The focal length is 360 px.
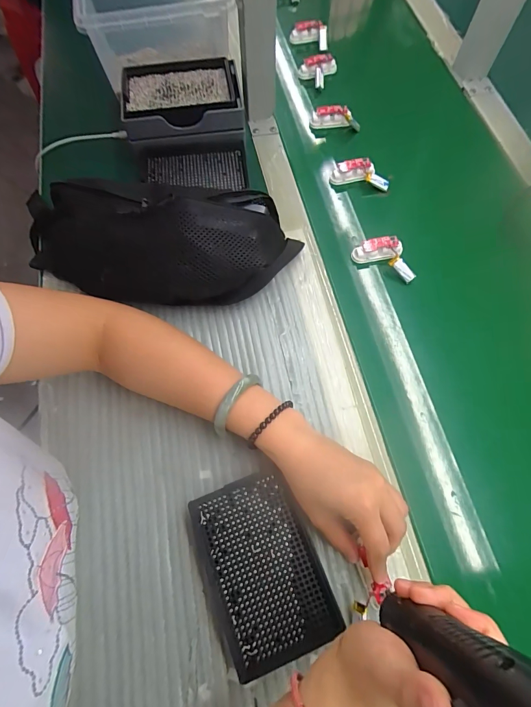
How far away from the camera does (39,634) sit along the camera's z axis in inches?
8.60

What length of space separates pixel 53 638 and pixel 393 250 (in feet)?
1.540

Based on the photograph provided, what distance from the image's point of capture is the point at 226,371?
0.343 m

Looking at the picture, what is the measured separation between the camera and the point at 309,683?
225mm

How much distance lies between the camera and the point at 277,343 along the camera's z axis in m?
0.404

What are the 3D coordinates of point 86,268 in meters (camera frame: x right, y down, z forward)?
(-0.203, -0.096, 0.411)

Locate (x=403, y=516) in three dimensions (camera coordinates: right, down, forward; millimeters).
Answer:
(114, 135, 301)

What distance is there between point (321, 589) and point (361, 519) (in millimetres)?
79

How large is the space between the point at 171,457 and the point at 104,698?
0.625 ft

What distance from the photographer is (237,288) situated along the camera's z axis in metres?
0.390

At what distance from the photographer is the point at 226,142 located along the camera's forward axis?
0.486 metres

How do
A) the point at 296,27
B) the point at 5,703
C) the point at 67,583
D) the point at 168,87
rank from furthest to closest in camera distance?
the point at 296,27
the point at 168,87
the point at 67,583
the point at 5,703

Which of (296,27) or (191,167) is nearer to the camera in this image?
(191,167)

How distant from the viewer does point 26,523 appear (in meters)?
0.232

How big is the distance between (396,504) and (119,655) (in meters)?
0.262

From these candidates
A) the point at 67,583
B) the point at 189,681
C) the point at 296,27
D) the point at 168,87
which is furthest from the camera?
the point at 296,27

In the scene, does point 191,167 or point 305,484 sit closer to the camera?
point 305,484

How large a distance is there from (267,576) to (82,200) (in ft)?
1.357

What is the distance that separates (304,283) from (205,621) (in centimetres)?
34.9

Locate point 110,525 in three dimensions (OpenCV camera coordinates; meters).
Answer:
(-0.144, 0.159, 0.338)

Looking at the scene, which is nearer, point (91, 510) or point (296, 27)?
point (91, 510)

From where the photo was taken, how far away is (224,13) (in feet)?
1.528

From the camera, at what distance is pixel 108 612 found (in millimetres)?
314
